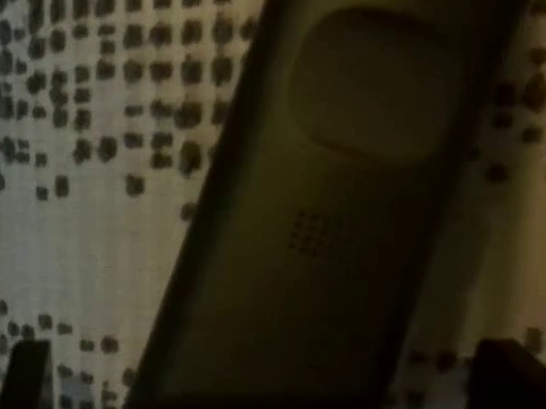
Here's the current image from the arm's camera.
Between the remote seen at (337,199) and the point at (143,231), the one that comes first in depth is the remote seen at (337,199).
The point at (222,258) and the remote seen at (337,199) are 1.0 in apart.
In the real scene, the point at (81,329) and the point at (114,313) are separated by 0.4 in, point to point.
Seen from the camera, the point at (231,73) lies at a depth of 6.8 in.
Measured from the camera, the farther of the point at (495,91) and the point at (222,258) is the point at (495,91).
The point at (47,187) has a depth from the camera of 7.3 in.
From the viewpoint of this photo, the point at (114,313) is 7.3 in away.
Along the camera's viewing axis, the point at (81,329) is 7.4 in out.
